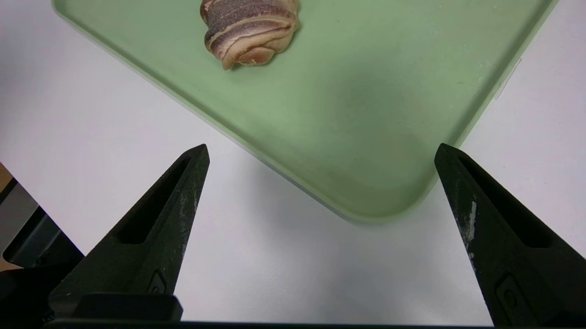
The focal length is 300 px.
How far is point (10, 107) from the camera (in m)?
0.286
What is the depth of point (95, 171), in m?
0.245
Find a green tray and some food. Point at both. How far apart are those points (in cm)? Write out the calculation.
Green tray: pixel (377, 89), depth: about 19.8 cm
Food: pixel (253, 25), depth: about 18.7 cm
Difference across the image: about 9.0 cm
Depth difference = 19.8 - 18.7 = 1.1 cm
Straight-line distance = sqrt(difference across the image^2 + depth difference^2) = sqrt(9.0^2 + 1.1^2) = 9.1 cm
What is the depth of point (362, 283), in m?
0.178
